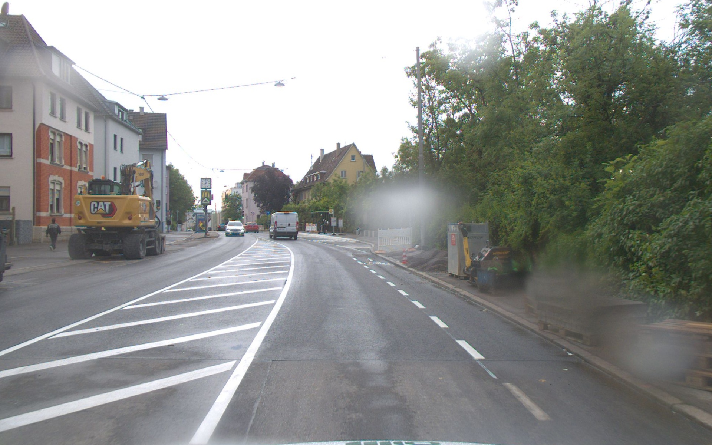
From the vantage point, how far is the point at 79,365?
6.42 meters

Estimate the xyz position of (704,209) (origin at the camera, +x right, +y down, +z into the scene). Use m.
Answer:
(4.35, -0.11, 7.59)

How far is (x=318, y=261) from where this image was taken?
23.5 metres

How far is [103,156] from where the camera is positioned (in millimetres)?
52355

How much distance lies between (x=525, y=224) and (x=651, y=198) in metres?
5.86

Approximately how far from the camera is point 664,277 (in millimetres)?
8001

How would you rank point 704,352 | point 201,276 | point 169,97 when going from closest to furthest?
point 704,352 → point 201,276 → point 169,97

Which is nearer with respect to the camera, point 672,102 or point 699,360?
point 699,360

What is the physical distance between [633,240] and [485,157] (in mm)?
24560

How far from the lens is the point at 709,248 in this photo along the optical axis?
7260mm

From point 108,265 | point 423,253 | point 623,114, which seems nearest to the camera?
point 623,114

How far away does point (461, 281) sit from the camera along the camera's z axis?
14980 millimetres

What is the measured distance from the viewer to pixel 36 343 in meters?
7.41

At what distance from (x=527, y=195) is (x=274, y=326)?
27.3 feet

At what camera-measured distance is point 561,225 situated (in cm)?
1322

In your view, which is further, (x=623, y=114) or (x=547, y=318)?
(x=623, y=114)

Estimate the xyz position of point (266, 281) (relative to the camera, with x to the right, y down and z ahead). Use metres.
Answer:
(-2.45, 1.53, 15.44)

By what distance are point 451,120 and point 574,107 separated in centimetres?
2542

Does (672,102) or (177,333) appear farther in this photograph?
(672,102)

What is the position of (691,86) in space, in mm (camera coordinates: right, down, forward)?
(7316, -2805, 13300)

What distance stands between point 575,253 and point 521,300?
1.77 m

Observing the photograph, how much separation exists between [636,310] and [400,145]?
3814 centimetres

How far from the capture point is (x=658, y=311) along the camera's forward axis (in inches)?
317
